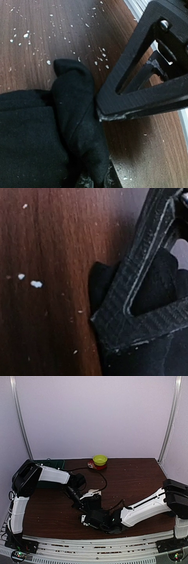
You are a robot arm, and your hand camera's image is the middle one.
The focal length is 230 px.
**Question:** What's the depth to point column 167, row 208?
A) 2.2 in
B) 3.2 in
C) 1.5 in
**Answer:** B

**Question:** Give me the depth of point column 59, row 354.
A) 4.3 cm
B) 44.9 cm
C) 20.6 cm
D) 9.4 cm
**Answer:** D

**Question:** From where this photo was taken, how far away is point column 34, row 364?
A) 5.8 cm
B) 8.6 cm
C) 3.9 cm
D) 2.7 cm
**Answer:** B

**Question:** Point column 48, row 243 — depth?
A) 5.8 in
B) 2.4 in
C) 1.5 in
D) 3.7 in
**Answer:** D

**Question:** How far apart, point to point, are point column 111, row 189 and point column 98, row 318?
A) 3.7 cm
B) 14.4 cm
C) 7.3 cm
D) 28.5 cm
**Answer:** C

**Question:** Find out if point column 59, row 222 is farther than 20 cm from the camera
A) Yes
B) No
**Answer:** B

